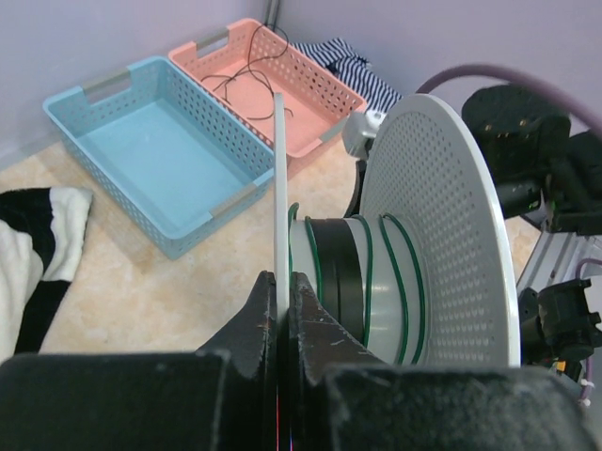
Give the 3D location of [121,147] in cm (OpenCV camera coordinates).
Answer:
(-29.0, -12.5, 64.2)

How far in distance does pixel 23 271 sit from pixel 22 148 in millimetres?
277

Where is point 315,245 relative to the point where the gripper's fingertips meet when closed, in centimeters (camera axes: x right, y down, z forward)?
(1.2, -1.1, 2.4)

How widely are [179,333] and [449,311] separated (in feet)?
1.45

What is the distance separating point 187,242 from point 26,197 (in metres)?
0.24

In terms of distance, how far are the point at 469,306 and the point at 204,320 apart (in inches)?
17.85

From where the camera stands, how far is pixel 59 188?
561 mm

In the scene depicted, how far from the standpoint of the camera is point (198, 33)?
31.14 inches

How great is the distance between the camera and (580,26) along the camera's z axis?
2.040 ft

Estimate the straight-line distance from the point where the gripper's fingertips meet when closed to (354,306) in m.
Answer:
0.03

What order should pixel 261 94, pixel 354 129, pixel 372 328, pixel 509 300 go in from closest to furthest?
pixel 509 300 → pixel 372 328 → pixel 354 129 → pixel 261 94

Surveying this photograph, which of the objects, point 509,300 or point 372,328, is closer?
point 509,300

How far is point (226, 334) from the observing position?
0.09 metres

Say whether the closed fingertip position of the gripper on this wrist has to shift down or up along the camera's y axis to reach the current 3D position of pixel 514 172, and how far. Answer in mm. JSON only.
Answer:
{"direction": "up", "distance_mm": 61}

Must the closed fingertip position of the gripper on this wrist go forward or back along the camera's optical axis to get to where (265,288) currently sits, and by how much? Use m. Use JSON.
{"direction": "back", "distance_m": 0.030}

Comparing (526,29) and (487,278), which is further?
(526,29)

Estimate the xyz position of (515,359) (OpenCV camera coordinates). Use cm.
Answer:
(5.8, 3.6, 11.1)

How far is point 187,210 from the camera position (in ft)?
2.00

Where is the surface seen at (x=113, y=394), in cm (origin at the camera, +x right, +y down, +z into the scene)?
(-1.5, 1.3, 3.1)

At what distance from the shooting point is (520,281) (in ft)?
2.29

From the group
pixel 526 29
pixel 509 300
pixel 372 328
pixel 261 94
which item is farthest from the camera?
pixel 261 94

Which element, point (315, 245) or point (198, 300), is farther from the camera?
point (198, 300)

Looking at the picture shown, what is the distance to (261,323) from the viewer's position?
9.2cm

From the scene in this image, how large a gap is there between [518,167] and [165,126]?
1.835ft

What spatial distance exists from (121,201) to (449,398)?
584 mm

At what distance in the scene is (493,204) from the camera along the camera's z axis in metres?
0.12

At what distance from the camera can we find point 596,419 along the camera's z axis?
594 millimetres
